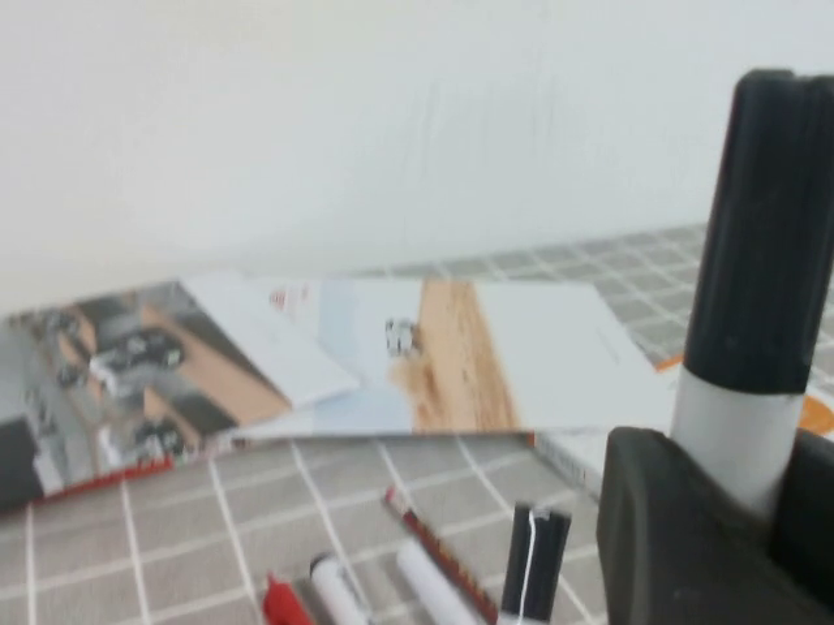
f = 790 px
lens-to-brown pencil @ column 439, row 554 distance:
40.3 centimetres
